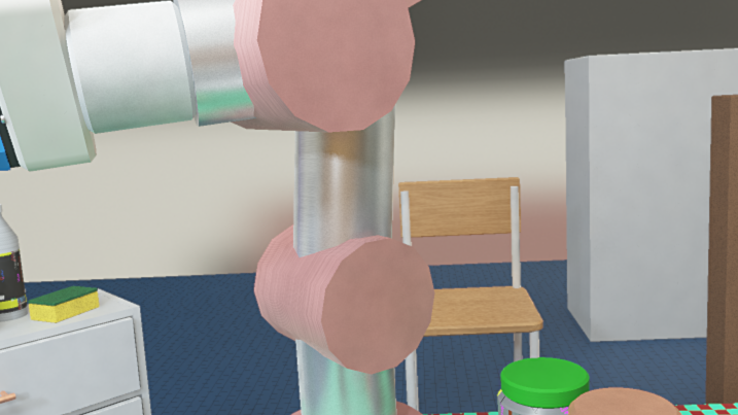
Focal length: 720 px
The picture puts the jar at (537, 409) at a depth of 52.7 centimeters.
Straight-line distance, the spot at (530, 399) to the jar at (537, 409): 0.9 centimeters.
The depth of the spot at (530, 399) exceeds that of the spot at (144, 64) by 10.9 centimeters.
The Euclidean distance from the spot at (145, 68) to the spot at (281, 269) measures 23.3 centimeters.
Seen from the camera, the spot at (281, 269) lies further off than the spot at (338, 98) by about 17.2 centimeters.
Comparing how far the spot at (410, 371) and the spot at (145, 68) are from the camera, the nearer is the spot at (145, 68).
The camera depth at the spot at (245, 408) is 278.0 centimeters.
